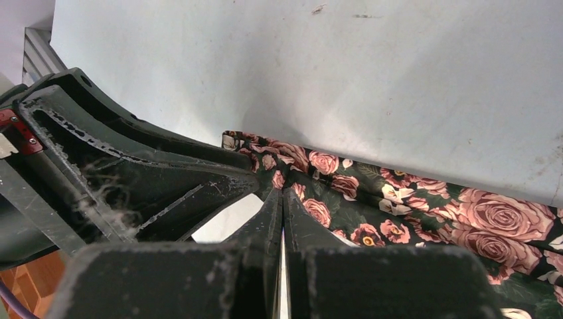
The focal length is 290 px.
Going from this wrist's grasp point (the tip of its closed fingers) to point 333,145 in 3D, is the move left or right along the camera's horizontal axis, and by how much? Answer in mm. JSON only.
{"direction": "right", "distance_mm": 35}

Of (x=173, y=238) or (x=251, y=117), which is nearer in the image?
(x=173, y=238)

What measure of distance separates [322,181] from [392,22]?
10.8 centimetres

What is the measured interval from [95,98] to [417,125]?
181 mm

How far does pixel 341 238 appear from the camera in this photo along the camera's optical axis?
0.193 metres

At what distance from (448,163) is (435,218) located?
3.3cm

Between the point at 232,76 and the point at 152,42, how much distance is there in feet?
0.367

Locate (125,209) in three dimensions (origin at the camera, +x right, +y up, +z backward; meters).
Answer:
(-0.081, -0.025, -0.146)

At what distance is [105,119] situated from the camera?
0.521ft

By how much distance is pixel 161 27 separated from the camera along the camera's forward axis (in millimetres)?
271

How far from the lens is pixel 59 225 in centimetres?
12.8

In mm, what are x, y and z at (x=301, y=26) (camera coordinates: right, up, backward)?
(12, 91, -194)

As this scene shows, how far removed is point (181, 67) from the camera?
0.873 feet

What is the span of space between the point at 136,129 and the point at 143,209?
0.047 m

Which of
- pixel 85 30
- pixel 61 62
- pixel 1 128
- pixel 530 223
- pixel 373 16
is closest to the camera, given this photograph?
pixel 1 128

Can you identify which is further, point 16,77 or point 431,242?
point 16,77

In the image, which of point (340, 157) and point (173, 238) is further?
point (340, 157)

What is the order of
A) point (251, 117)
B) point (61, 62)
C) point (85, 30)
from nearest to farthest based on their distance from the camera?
point (251, 117), point (85, 30), point (61, 62)

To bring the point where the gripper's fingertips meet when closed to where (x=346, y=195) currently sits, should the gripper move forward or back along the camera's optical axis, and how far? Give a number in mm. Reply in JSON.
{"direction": "forward", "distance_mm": 41}

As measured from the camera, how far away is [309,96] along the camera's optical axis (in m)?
0.201

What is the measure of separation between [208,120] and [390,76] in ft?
0.524

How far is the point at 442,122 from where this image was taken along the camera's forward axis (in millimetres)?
159

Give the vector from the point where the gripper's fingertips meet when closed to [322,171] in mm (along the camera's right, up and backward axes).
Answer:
(28, 10, -51)

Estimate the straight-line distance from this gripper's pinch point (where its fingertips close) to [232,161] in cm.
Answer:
6.0

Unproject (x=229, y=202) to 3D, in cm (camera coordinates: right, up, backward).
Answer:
(-3.5, -2.7, -18.4)

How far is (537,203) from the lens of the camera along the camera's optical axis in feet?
0.454

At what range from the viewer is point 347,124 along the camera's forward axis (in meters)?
0.189
